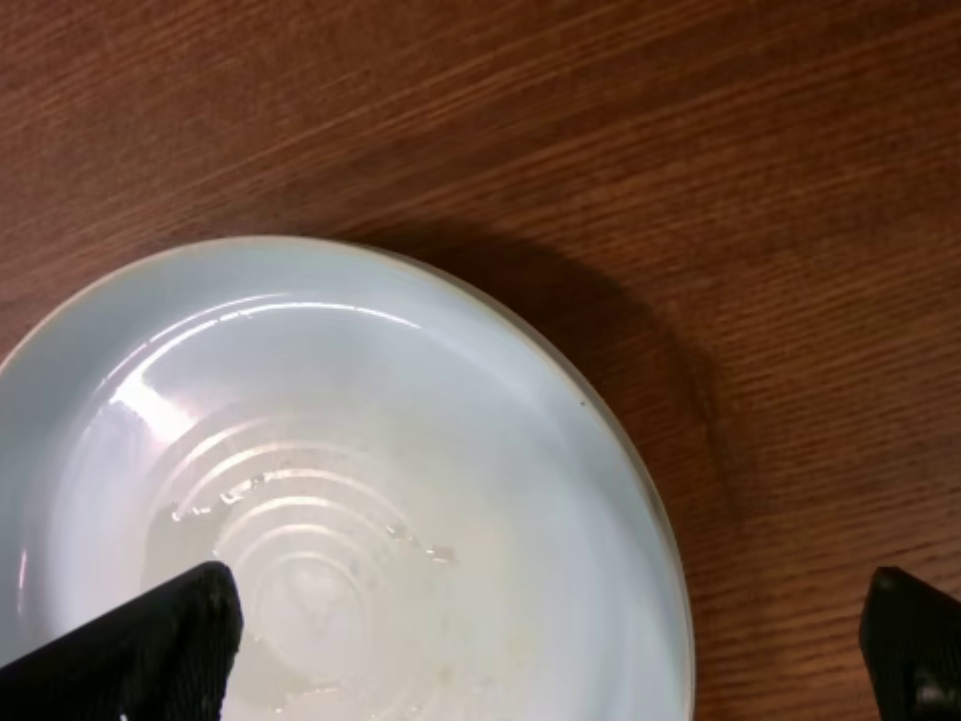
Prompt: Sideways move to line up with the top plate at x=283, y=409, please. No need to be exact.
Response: left by 7 centimetres

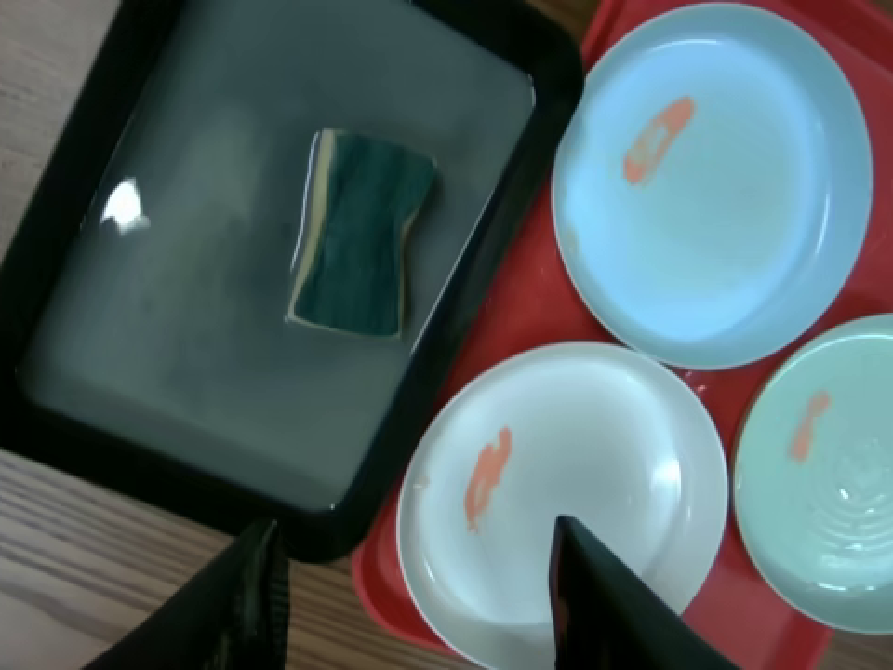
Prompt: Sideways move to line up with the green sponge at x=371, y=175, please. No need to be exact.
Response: left by 2 centimetres

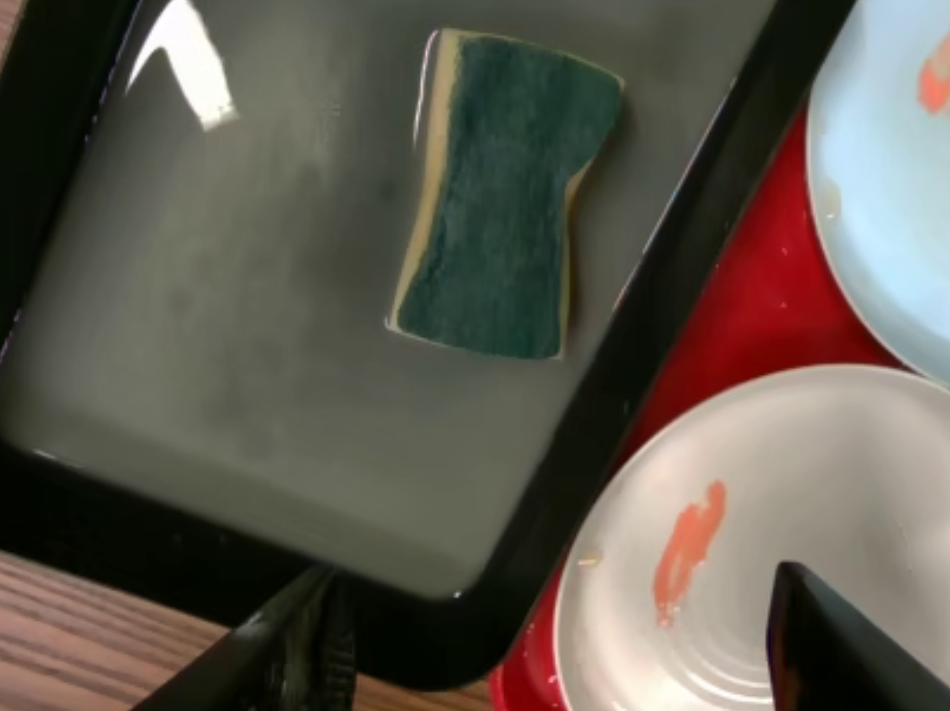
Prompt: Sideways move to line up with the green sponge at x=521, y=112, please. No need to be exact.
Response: left by 1 centimetre

